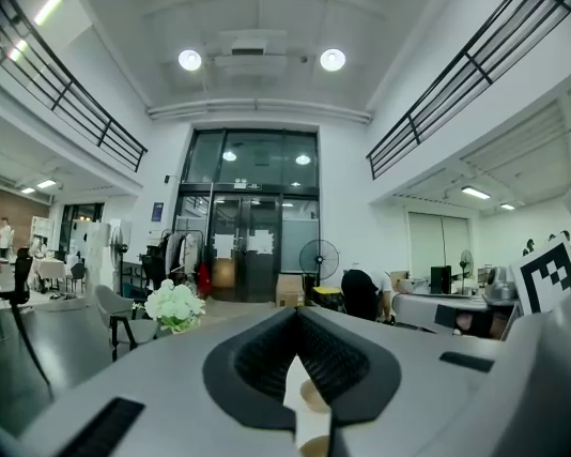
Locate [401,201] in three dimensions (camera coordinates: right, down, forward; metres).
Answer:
(3.351, -0.779, 4.023)

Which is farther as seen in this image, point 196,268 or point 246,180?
point 246,180

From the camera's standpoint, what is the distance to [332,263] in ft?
12.16

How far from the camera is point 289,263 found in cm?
395.0

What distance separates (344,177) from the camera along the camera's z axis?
4.07 metres

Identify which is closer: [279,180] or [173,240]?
[173,240]

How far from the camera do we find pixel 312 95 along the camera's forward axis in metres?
4.13

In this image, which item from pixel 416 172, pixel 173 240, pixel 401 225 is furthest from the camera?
pixel 401 225

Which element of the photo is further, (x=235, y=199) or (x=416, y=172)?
(x=235, y=199)

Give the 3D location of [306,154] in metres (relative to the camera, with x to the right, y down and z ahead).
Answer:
(0.601, -2.189, 4.517)

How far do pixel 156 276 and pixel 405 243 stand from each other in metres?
5.73

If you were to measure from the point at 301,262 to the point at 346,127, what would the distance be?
427.2cm

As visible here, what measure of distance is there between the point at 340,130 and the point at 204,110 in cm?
409.5

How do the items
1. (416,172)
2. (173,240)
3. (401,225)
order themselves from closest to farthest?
(416,172), (173,240), (401,225)

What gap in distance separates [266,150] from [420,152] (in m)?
3.86

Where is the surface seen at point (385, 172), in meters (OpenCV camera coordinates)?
(2.332, -1.314, 3.299)

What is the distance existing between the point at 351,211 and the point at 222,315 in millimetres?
3747

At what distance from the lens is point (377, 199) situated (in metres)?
3.71

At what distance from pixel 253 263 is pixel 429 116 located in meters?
4.91

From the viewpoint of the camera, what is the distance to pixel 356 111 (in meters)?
3.90

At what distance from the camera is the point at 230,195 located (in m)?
4.12

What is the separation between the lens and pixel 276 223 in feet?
13.40

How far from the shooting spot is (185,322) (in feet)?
1.47
